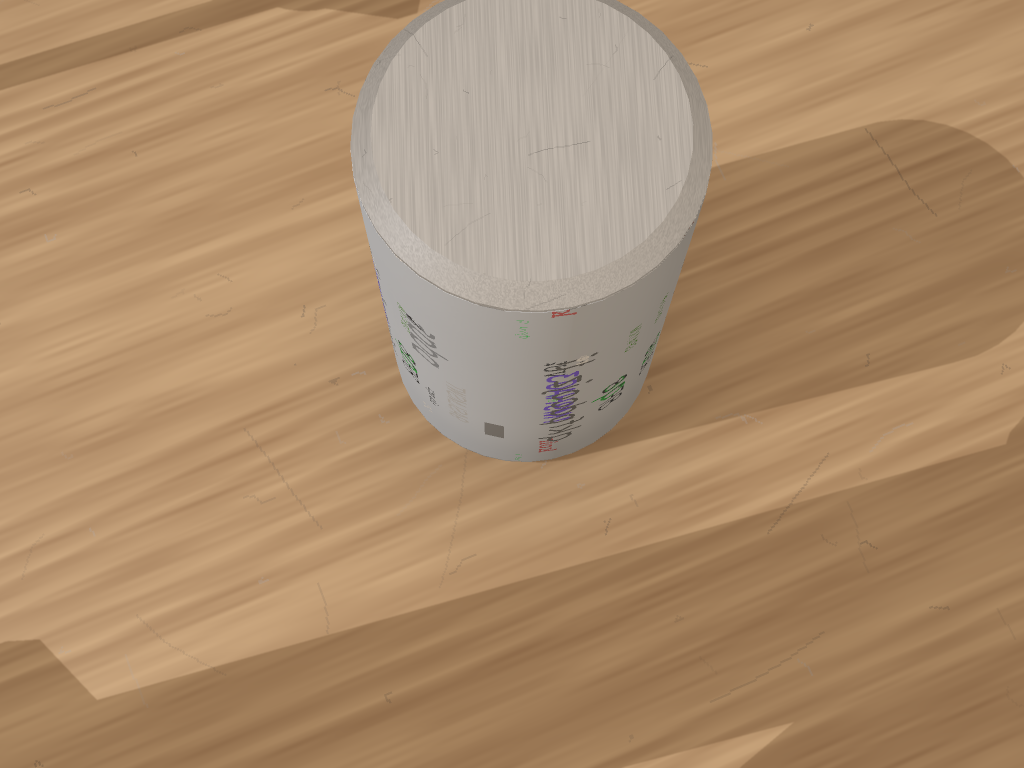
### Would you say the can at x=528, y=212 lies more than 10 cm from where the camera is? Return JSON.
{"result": true}

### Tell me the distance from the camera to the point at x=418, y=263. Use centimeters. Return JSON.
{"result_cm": 25.7}

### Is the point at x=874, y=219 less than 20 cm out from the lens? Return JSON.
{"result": false}

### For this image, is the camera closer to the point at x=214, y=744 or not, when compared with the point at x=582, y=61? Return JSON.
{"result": false}

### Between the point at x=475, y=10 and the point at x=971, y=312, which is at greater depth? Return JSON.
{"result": "point at x=971, y=312"}

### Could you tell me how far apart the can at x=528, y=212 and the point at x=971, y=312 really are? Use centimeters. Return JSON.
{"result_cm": 17.2}

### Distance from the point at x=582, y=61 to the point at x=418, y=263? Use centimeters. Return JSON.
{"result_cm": 4.8}

